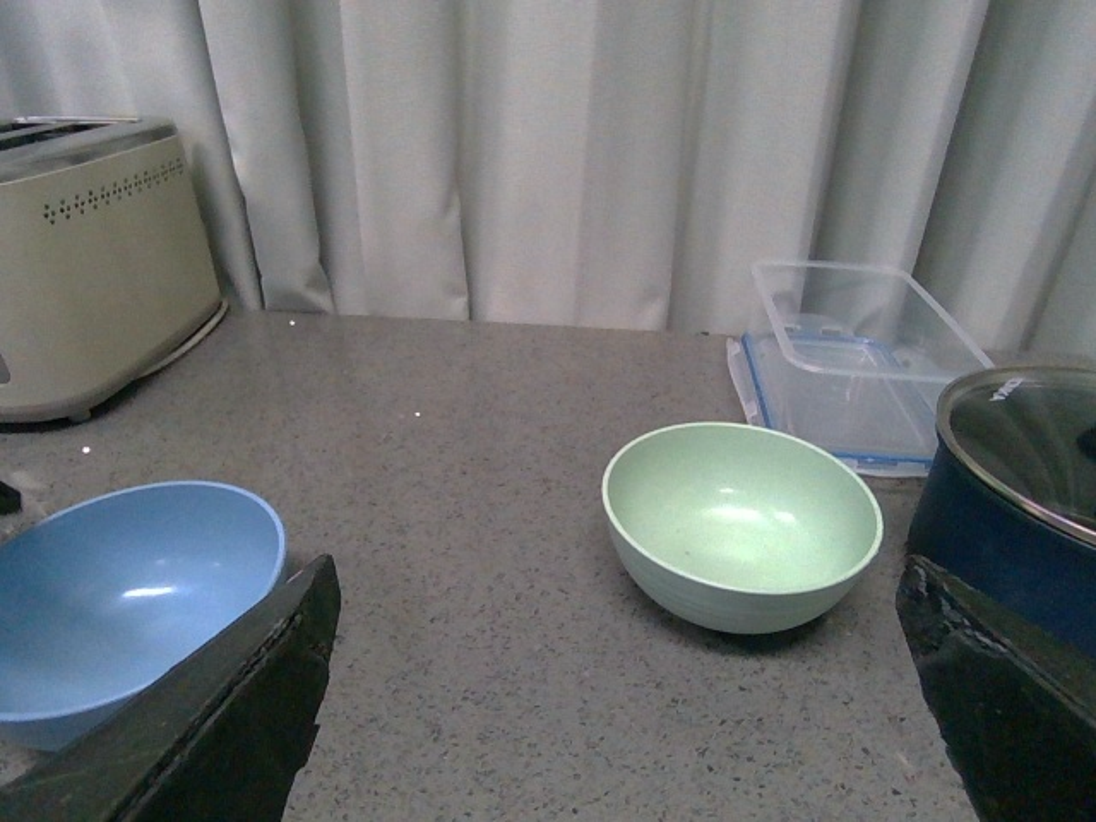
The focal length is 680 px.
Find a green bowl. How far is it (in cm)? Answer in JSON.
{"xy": [742, 523], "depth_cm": 39.6}
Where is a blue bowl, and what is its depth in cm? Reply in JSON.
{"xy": [129, 593], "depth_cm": 34.9}
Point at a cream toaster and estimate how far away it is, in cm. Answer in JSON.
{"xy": [93, 259], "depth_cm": 50.7}
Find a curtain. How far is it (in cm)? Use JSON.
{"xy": [565, 156], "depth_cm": 58.5}
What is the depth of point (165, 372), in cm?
59.5
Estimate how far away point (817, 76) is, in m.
0.537
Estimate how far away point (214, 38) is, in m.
0.547
